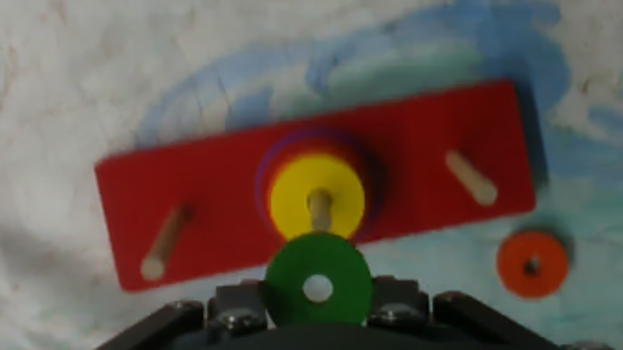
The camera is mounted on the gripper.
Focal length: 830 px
Is the green disc at (x=319, y=253) or is the orange disc at (x=532, y=255) the farther one from the camera? Answer: the orange disc
Determine the physical width of the orange disc at (x=532, y=255). Answer: 3.1 centimeters
Estimate the distance from the camera to the red board. Answer: 34.8 centimeters
Any idea how far the green disc at (x=319, y=253) is from the orange disc at (x=532, y=255)? Answer: 21.7 centimeters
